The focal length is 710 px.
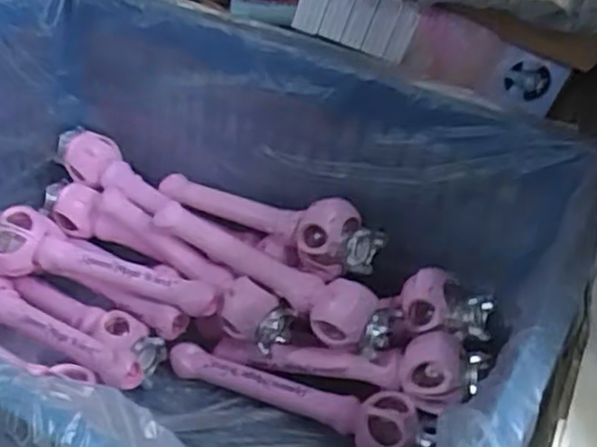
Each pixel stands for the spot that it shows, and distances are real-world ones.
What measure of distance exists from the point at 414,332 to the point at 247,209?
11.35 inches

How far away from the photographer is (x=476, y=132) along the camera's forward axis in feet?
2.747

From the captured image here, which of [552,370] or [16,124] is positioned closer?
[552,370]

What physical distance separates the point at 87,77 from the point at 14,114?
121mm

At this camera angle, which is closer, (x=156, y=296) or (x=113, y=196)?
(x=156, y=296)

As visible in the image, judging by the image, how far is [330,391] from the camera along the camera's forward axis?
0.938 meters

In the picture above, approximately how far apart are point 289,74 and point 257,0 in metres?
0.178

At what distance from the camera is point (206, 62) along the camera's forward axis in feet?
3.141

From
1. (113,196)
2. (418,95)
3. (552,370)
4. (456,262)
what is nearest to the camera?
(552,370)

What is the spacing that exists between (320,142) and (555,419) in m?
0.508

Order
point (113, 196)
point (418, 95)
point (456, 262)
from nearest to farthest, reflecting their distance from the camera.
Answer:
point (418, 95), point (456, 262), point (113, 196)

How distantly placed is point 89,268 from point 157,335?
13.1 cm

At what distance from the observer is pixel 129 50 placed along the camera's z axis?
100.5 centimetres

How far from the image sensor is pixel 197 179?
1.066m

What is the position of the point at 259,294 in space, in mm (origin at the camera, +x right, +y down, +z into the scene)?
(-52, 93, 937)

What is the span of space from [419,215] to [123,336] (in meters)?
0.414

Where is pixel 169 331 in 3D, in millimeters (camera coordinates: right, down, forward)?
(-173, 144, 937)

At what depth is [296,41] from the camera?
35.39 inches

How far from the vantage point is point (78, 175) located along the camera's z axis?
1.081m

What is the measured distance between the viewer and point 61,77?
1054 millimetres

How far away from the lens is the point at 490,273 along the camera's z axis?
932 millimetres

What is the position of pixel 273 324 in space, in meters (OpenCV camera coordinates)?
(-0.033, 0.132, 0.928)
